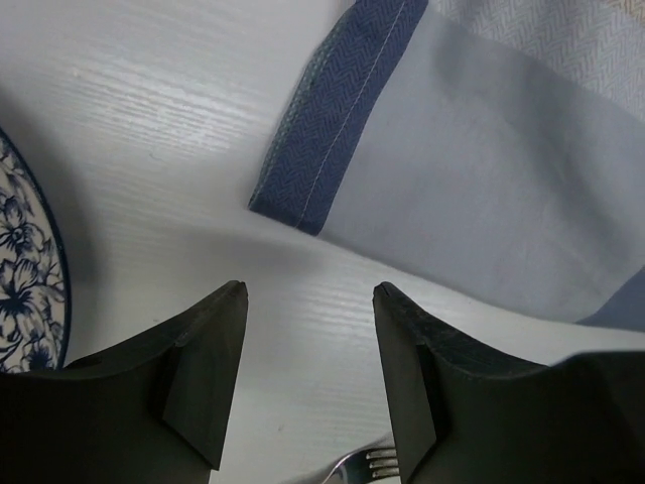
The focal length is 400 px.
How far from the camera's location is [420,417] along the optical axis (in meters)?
0.083

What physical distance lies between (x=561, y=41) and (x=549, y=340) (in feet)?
0.513

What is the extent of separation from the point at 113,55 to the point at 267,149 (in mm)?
70

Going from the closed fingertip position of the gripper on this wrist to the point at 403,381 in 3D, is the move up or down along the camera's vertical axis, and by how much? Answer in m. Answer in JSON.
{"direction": "down", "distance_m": 0.018}

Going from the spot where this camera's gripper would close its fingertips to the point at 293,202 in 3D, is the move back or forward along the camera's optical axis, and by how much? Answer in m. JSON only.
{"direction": "forward", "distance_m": 0.027}

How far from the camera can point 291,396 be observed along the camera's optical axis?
0.666 ft

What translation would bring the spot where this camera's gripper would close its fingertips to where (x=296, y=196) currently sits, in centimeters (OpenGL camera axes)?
(-0.7, 3.9, -2.6)

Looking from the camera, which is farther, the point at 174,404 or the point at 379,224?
the point at 379,224

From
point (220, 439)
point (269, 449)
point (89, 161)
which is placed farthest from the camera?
point (269, 449)

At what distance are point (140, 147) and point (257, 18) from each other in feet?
0.234

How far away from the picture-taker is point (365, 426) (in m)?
0.216

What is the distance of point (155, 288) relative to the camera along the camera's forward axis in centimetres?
17.5

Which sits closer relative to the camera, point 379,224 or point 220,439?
point 220,439

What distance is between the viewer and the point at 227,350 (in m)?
0.125

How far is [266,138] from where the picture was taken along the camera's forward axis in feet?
0.556

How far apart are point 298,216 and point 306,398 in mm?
97

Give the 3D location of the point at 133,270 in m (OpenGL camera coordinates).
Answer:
(-0.085, -0.010, -0.173)

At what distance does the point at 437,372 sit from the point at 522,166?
16.1cm

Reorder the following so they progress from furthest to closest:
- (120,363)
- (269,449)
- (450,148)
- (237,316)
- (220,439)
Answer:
(269,449)
(450,148)
(237,316)
(220,439)
(120,363)

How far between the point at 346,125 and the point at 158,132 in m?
0.079

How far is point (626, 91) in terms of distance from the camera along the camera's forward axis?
194mm

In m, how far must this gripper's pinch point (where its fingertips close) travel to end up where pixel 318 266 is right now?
0.038

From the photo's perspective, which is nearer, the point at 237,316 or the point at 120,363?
the point at 120,363

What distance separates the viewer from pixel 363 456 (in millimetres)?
221

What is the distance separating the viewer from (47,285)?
0.518 feet

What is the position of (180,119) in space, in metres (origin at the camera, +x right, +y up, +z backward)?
(-0.060, 0.053, -0.162)

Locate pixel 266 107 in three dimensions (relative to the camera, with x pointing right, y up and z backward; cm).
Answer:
(-2.5, 5.9, -16.7)
